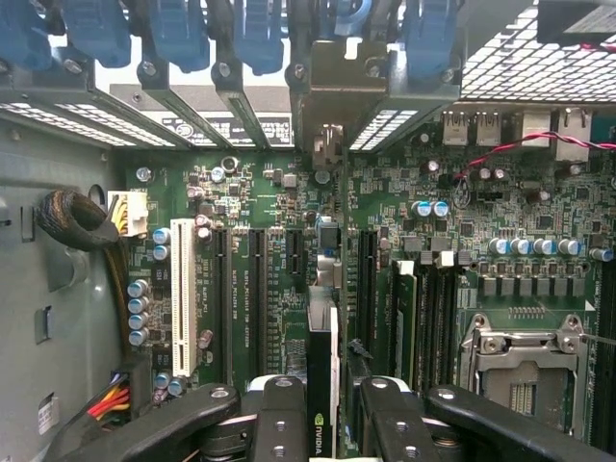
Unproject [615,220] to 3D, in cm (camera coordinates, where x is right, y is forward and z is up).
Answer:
(17.9, 21.8, 0.9)

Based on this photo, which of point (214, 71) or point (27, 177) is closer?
point (214, 71)

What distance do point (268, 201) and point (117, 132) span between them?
8.3cm

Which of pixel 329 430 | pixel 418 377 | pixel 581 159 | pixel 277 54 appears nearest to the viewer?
pixel 277 54

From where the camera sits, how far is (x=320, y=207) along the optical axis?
0.705 feet

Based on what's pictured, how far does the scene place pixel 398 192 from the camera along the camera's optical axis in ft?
0.704

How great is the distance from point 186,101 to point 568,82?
5.77 inches

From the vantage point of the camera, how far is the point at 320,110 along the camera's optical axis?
121mm

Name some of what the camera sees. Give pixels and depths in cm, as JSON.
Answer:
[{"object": "metal bracket", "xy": [338, 91], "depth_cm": 10.2}, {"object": "processor socket", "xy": [520, 365], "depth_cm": 22.0}, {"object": "gpu", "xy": [323, 332], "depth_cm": 12.7}, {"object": "green motherboard", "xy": [250, 207], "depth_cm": 21.4}]

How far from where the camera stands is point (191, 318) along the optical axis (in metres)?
0.209

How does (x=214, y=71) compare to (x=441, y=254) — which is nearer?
(x=214, y=71)

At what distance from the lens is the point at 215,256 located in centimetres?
21.3

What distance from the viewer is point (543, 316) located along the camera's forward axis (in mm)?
221

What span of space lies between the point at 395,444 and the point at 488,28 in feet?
0.336

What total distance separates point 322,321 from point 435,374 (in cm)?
12.2

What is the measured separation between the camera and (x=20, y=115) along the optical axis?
0.130 m

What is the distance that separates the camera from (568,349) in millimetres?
219

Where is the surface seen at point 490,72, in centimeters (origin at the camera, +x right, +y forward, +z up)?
(6.8, 14.0, 6.1)
